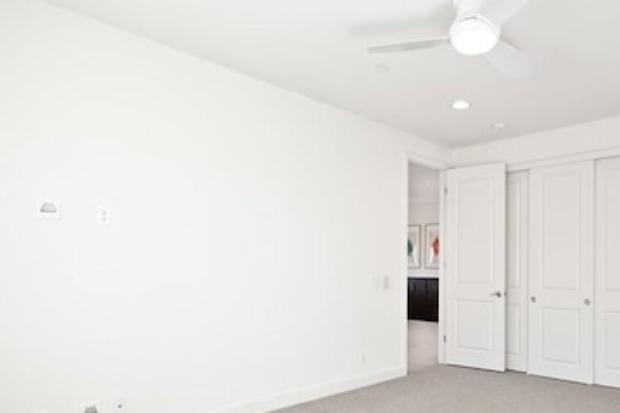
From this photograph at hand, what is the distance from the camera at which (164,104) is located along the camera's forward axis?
3563mm

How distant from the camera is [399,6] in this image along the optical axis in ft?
9.06

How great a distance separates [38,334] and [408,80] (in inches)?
117

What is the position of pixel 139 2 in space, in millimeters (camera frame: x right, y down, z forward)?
(-902, -1106, 3062)

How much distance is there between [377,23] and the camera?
297cm

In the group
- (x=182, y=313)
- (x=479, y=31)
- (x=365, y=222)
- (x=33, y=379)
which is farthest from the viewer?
(x=365, y=222)

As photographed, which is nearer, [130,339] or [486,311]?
[130,339]

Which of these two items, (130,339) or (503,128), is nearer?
(130,339)

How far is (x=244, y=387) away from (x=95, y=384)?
104 centimetres

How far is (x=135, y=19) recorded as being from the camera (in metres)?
3.27

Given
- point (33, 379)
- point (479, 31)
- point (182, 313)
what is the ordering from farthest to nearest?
1. point (182, 313)
2. point (33, 379)
3. point (479, 31)

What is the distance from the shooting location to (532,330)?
472cm

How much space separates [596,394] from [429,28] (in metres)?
3.46

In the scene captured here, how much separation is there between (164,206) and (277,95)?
133cm

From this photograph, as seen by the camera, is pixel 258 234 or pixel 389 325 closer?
pixel 258 234

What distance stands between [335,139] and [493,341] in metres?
2.79

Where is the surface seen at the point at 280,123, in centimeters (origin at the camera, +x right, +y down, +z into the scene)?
(-20, -66, 415)

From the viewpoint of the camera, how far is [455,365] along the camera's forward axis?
520 centimetres

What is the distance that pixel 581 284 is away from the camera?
172 inches

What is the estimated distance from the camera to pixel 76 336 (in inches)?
119

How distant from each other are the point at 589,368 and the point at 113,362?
4203 millimetres

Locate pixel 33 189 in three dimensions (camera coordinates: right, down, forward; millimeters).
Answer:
(-1483, -63, 3006)

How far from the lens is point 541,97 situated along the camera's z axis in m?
3.91
